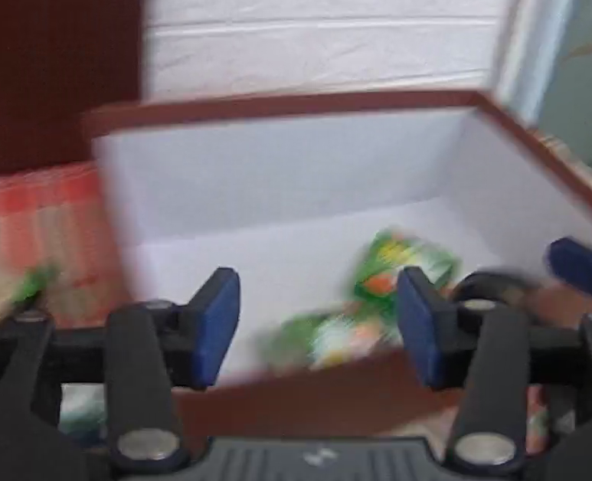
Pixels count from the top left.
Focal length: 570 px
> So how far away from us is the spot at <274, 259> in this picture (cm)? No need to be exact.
40 cm
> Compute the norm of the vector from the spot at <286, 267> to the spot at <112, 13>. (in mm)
236 mm
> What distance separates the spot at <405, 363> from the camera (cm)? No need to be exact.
23 cm
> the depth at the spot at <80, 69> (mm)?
415 mm
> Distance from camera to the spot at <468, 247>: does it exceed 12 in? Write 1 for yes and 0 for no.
1
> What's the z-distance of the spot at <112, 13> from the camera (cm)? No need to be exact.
40 cm
